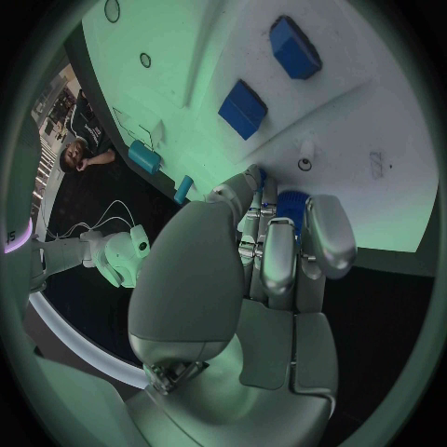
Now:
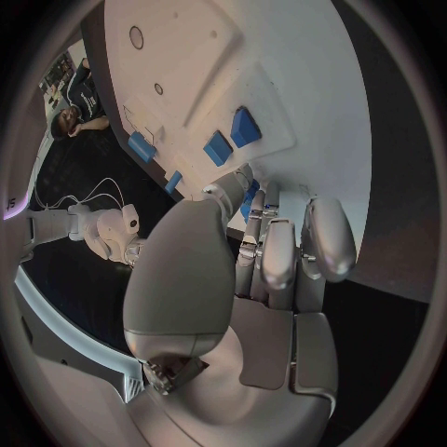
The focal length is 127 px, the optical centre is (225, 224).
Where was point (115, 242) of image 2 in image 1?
[124, 268]
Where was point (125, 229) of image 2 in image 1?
[134, 253]
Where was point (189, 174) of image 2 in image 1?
[202, 176]
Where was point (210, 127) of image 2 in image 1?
[225, 82]
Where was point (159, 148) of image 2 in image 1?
[163, 153]
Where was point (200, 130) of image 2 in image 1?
[210, 96]
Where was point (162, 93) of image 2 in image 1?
[150, 64]
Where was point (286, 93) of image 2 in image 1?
out of view
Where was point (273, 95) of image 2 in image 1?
out of view
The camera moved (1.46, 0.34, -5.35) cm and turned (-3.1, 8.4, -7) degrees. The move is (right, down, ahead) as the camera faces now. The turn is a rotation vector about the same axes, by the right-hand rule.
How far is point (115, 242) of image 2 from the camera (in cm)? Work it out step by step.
In image 1: (124, 268)
Lens distortion: too large to triangulate
Depth ≈ 25.5 cm
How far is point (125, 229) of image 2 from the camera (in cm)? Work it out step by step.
In image 1: (134, 253)
Lens distortion: too large to triangulate
Depth ≈ 26.8 cm
